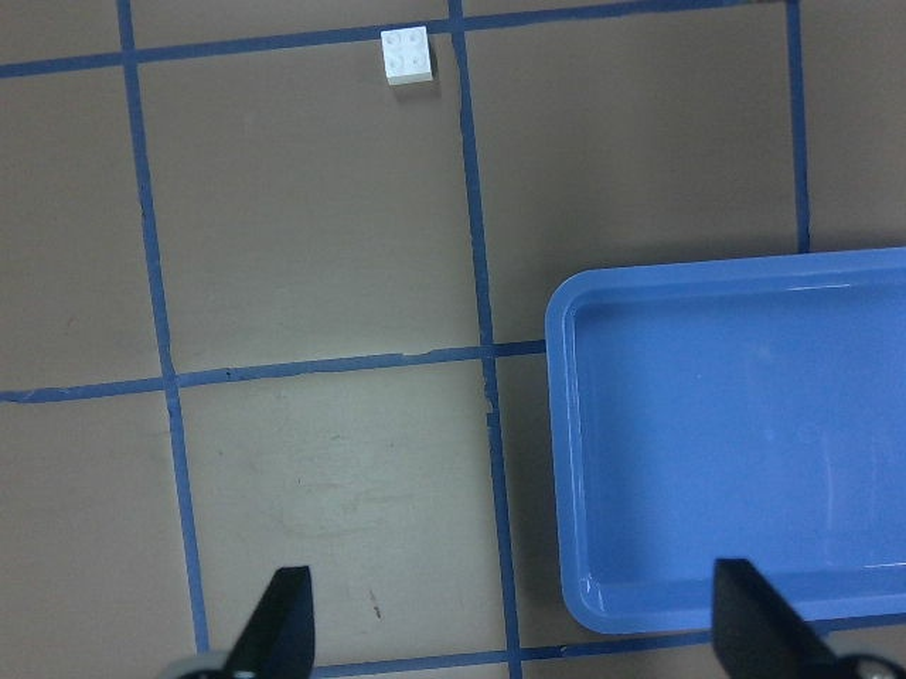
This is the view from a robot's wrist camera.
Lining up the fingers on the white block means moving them 5.0 cm left and 21.9 cm up.
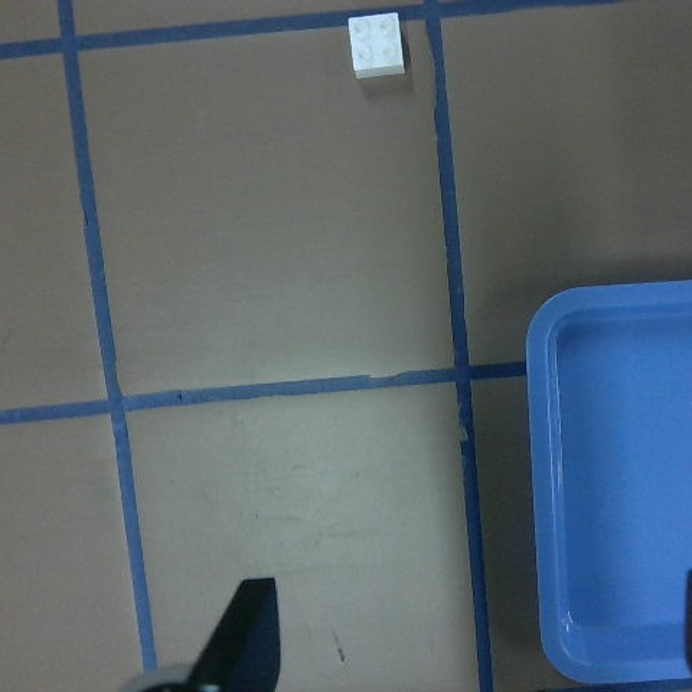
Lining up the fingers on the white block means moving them 4.6 cm left and 22.3 cm up.
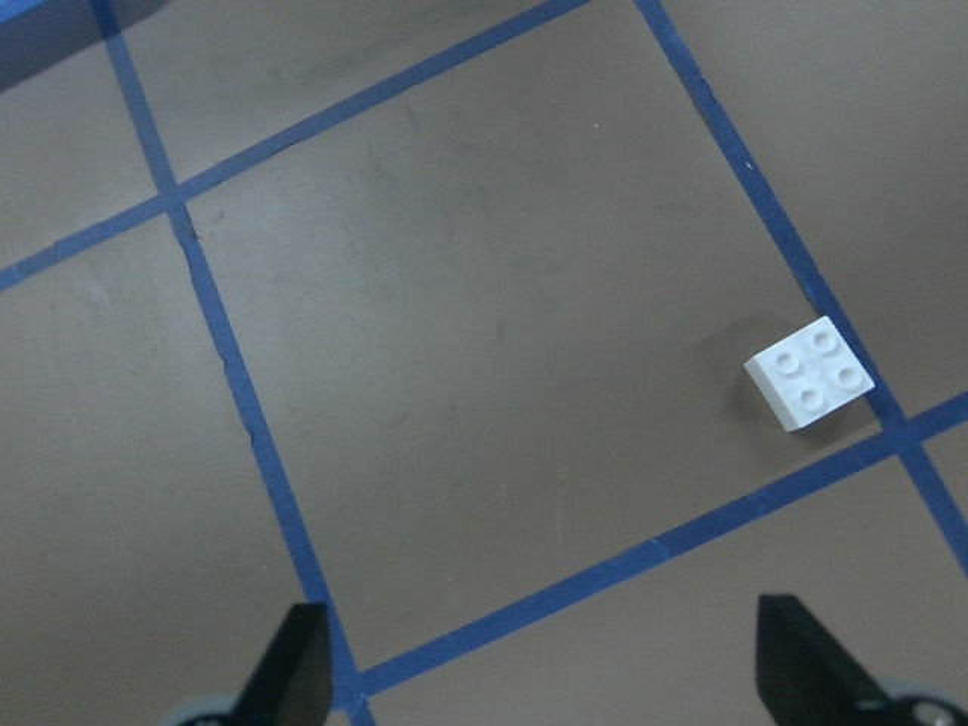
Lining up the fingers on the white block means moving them 10.7 cm right and 4.2 cm up.
